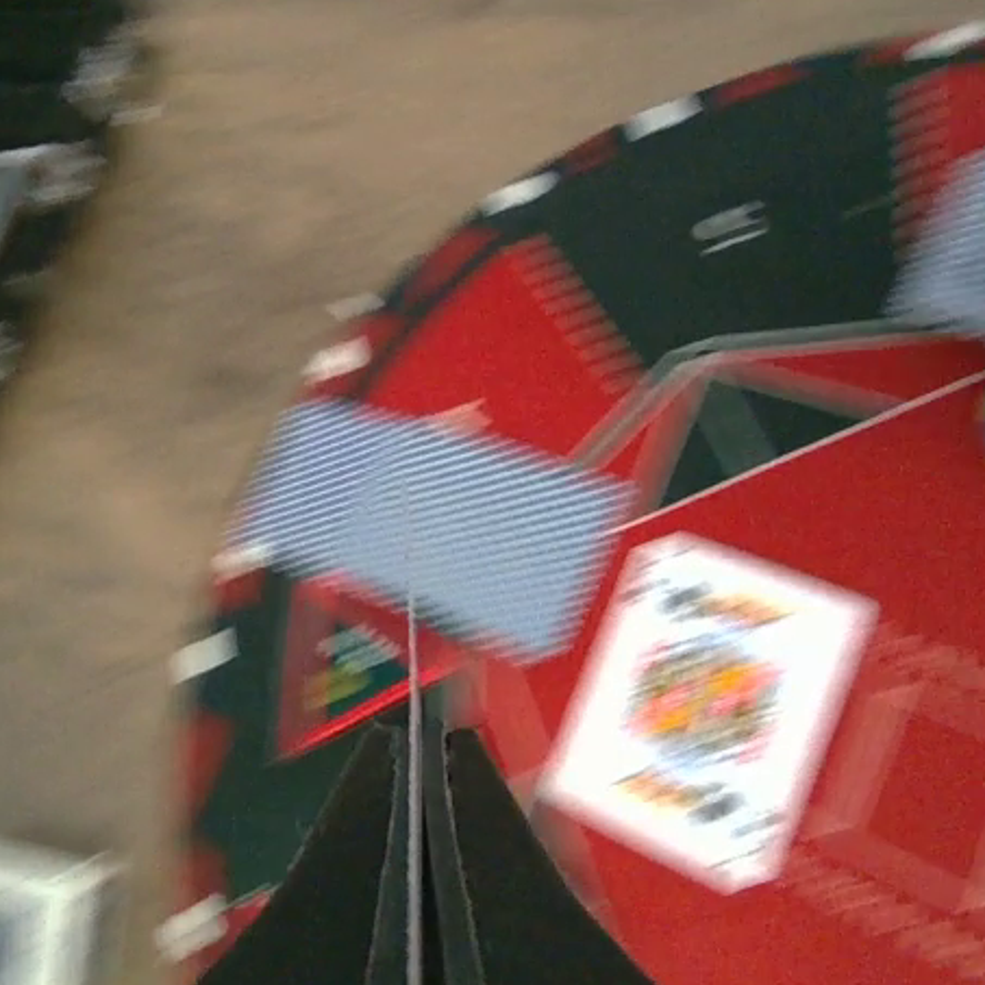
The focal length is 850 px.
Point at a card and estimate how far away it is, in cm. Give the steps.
Position in the image: (705, 705)
Edge pixels: (650, 853), (760, 562)
Size in the image = √((760 - 650)² + (853 - 562)²) = 311 px
True size ≈ 9.2 cm
Distance from the camera = focal length · true size / size in the image = 850 · 9.2 / 311 = 25.1 cm
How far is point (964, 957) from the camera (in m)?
0.214
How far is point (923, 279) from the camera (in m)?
0.259
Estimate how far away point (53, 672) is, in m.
0.351
